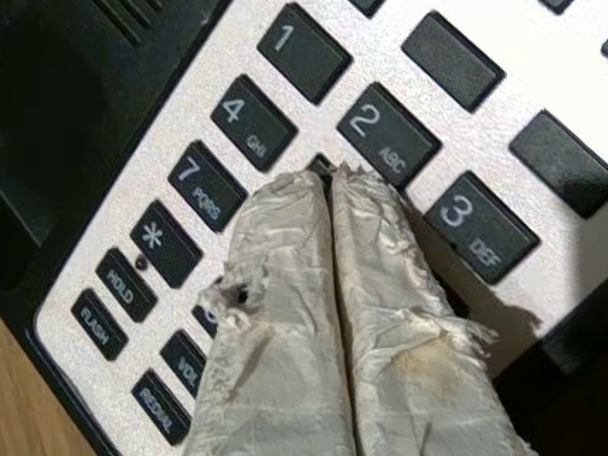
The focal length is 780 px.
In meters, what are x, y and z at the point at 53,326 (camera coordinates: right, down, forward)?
(-0.055, 0.022, 0.168)

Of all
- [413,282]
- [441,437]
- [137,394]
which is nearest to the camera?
[441,437]

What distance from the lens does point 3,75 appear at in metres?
0.178

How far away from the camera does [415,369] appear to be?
8.6 cm

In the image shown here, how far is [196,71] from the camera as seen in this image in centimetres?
13.8

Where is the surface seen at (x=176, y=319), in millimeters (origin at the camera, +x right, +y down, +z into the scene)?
(-25, 18, 148)

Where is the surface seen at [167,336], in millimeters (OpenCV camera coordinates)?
(-27, 21, 150)

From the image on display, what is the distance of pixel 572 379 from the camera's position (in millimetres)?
112

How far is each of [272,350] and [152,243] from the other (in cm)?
6.5

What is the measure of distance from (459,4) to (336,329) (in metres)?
0.052

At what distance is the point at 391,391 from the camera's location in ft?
0.275

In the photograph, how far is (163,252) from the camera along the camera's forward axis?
0.478 ft

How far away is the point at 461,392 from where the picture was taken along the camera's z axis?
0.274 ft

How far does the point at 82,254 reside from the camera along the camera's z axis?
0.160 meters

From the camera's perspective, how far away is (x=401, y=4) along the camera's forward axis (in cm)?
11.8

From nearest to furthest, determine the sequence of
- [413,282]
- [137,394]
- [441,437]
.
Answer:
1. [441,437]
2. [413,282]
3. [137,394]

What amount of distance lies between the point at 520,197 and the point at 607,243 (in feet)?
0.043

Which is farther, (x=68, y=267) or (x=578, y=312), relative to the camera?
(x=68, y=267)

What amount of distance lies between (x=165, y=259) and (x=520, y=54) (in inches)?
2.85

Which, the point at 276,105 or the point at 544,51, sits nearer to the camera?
the point at 544,51

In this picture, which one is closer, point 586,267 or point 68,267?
point 586,267

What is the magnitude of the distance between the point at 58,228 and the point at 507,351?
3.76 inches

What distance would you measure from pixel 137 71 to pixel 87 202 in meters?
0.030
